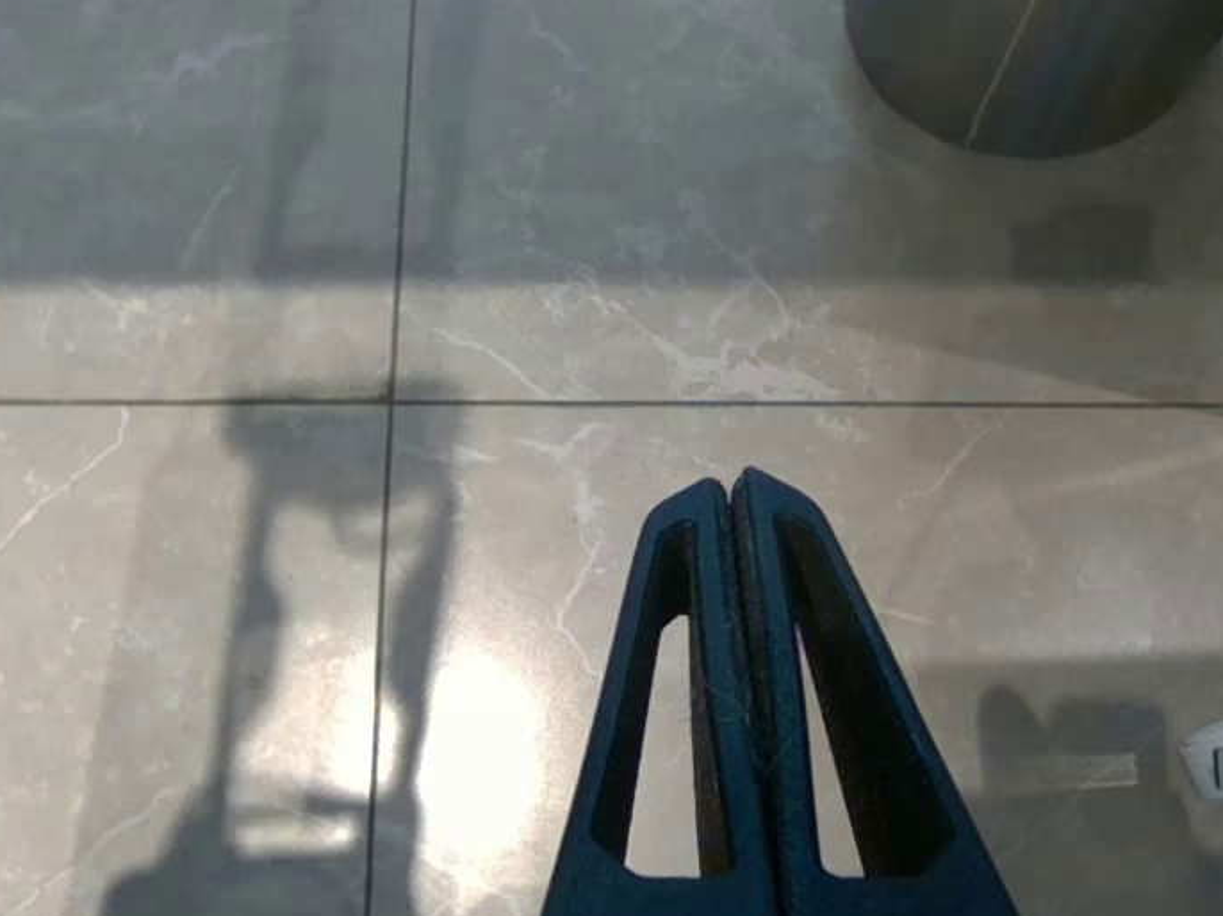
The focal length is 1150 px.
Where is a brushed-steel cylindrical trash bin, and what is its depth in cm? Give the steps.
Pixel: (1034, 18)
Endpoints: (849, 35), (1220, 35)
Size in the image = 1220 - 849 = 371 px
Actual size ~ 19.8 cm
Distance from the camera = focal length * actual size / size in the image = 1150 * 19.8 / 371 = 61.4 cm
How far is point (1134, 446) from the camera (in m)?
0.64
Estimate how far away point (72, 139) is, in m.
0.69
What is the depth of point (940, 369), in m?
0.65
